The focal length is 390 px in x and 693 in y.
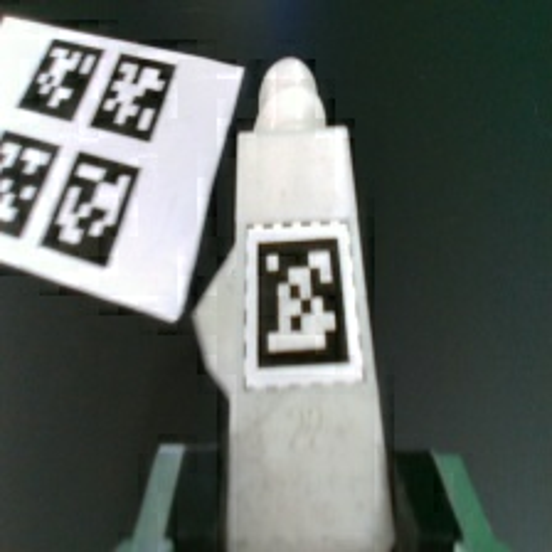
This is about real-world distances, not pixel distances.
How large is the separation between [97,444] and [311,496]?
0.15 meters

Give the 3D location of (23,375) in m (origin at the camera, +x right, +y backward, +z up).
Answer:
(-0.138, -0.209, -0.031)

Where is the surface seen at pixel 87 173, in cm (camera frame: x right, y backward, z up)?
(-12.7, -25.8, 3.6)

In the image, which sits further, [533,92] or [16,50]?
[16,50]

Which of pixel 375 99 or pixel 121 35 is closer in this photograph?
pixel 375 99

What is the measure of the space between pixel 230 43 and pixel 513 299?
215mm

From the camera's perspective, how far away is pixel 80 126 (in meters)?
0.27

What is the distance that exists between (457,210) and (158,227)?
0.18 metres

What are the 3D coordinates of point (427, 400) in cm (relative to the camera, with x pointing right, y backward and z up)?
(7.3, -19.4, -3.6)

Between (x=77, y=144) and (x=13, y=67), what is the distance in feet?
0.28

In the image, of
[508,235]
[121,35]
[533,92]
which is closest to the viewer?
[508,235]

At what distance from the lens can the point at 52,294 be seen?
22.6cm

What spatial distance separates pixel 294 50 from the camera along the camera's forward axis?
0.961 ft

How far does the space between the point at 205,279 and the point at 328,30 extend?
15.3cm

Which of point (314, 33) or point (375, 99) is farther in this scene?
point (314, 33)

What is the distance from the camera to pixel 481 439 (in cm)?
18.7

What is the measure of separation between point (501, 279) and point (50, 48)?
33.2cm

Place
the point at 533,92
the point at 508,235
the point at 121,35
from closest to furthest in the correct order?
the point at 508,235 → the point at 533,92 → the point at 121,35

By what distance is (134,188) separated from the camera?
0.823 ft

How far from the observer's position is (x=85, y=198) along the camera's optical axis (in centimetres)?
25.1

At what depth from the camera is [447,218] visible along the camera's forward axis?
0.759 feet

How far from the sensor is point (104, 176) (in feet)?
0.84

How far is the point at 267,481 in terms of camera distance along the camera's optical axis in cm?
7.7
